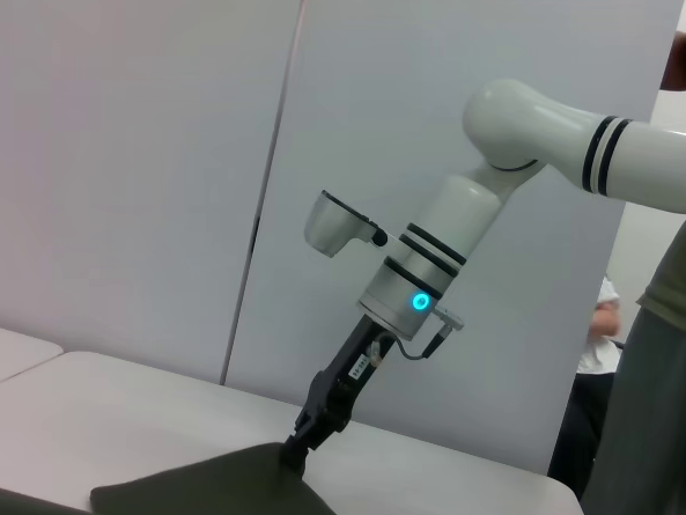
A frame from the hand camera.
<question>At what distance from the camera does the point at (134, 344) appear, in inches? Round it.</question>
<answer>About 33 in</answer>
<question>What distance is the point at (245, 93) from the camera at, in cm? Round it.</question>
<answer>About 78 cm</answer>
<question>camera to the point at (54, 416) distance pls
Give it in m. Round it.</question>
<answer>About 0.64 m</answer>
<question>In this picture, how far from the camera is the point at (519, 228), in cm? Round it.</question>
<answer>About 76 cm</answer>
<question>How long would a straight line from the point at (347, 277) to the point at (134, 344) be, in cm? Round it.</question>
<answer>About 26 cm</answer>
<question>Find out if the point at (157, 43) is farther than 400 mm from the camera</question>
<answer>Yep</answer>
